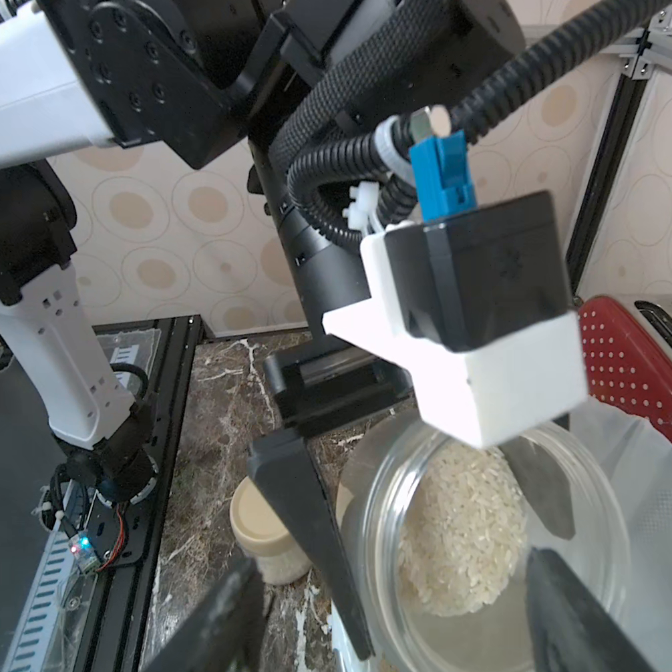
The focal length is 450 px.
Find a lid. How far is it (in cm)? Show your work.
Position in the image: (260, 530)
Edges: (233, 495), (276, 554)
Size in the image = sqrt((276 - 233)^2 + (554 - 495)^2) = 73 px
Physical size: about 7.3 cm
Depth = focal length * physical size / size in the image = 450 * 7.3 / 73 = 45.0 cm
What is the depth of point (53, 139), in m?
0.221
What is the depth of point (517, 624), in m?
0.173
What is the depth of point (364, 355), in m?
0.165
